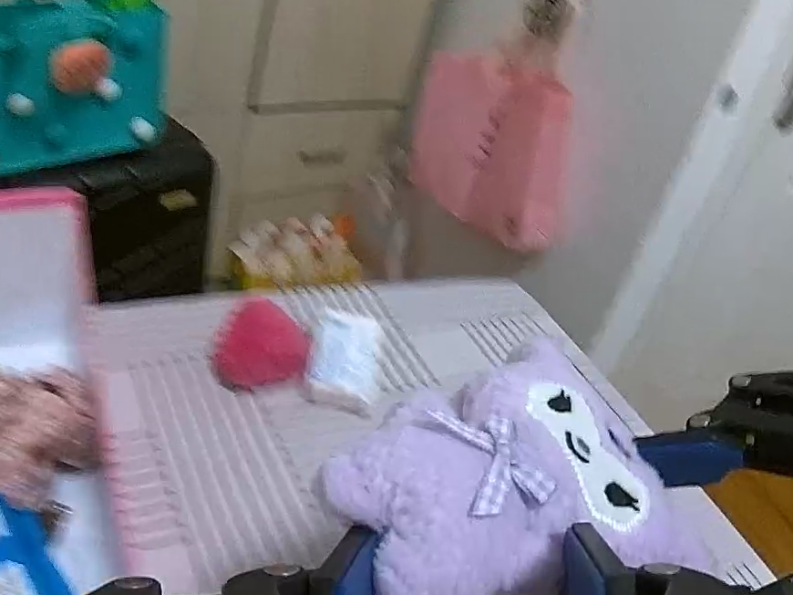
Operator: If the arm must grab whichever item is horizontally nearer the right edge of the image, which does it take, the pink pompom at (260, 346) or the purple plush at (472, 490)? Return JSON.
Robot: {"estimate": "the purple plush"}
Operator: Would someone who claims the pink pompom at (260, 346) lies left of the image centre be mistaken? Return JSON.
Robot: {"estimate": "no"}
